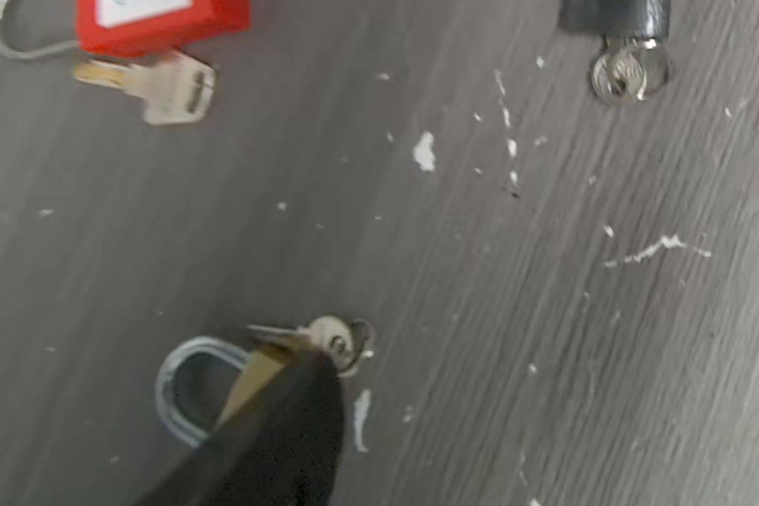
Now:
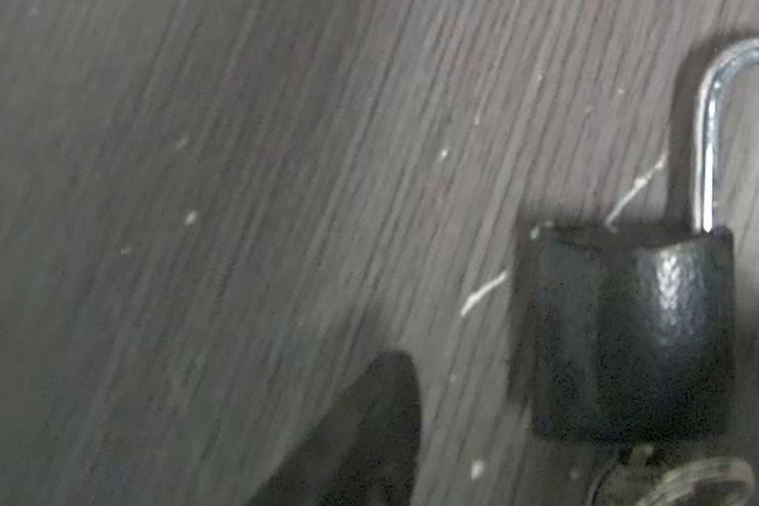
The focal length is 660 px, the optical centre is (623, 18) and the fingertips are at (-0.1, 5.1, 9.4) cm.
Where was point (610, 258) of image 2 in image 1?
out of view
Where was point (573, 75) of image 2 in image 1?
out of view
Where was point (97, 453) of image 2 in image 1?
[363, 39]
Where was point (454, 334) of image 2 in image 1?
out of view
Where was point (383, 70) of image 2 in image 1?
out of view
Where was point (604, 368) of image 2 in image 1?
out of view
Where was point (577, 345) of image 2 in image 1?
out of view
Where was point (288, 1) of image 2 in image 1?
out of view
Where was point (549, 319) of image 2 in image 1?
out of view
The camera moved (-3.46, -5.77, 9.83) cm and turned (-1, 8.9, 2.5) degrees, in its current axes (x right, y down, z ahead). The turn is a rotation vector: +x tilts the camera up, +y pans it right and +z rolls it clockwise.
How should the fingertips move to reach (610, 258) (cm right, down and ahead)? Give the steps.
In image 1: out of view, so can't triangulate
Depth ≈ 10.2 cm
Right of the camera ≈ -0.2 cm
Down from the camera ≈ 3.5 cm
From the fingertips = (right, down, depth) - fingertips = (-0.2, 3.5, 10.2) - (-0.1, 5.1, 9.4) = (-0.1, -1.6, 0.8) cm
Between the fingers? maybe
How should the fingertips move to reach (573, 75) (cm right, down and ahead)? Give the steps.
In image 1: out of view, so can't triangulate
Depth ≈ 11.8 cm
Right of the camera = (x - centre x) · depth / focal length = (573 - 623) · 11.8 / 660 = -0.9 cm
Down from the camera = (y - centre y) · depth / focal length = (75 - 18) · 11.8 / 660 = 1.0 cm
From the fingertips = (right, down, depth) - fingertips = (-0.9, 1.0, 11.8) - (-0.1, 5.1, 9.4) = (-0.8, -4.1, 2.4) cm
Between the fingers? no
